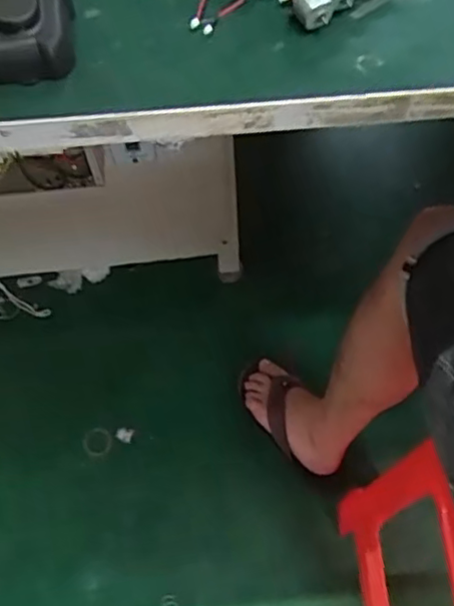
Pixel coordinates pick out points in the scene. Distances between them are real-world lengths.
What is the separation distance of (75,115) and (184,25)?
0.096m

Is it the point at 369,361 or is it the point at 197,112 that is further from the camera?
the point at 369,361

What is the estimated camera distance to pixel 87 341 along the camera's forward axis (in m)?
1.164

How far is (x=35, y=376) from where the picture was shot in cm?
114.6

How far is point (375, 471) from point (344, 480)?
50mm

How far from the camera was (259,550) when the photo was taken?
0.891m

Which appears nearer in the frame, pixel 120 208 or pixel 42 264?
pixel 120 208

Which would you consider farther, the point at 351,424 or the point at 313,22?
the point at 351,424

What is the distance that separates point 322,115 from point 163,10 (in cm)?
11.9

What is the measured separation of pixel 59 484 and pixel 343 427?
18.78 inches

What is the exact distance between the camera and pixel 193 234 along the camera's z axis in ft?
3.413

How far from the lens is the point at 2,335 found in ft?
3.724

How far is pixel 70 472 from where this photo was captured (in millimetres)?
1014

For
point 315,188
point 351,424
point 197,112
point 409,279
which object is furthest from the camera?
point 315,188

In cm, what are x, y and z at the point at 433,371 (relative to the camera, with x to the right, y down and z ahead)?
(16.9, 5.6, 50.7)

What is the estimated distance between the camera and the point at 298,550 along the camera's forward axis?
89.5cm

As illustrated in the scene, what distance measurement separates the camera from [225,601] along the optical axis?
873 mm

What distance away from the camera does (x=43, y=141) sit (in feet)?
1.190

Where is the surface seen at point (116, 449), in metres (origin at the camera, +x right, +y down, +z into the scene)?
(-0.177, 0.236, 0.998)

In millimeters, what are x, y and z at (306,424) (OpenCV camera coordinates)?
(113, 172, 878)

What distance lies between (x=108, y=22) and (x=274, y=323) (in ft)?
2.808

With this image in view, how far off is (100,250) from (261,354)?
365 millimetres

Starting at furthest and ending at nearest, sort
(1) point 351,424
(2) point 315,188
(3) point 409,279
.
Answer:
(2) point 315,188
(1) point 351,424
(3) point 409,279
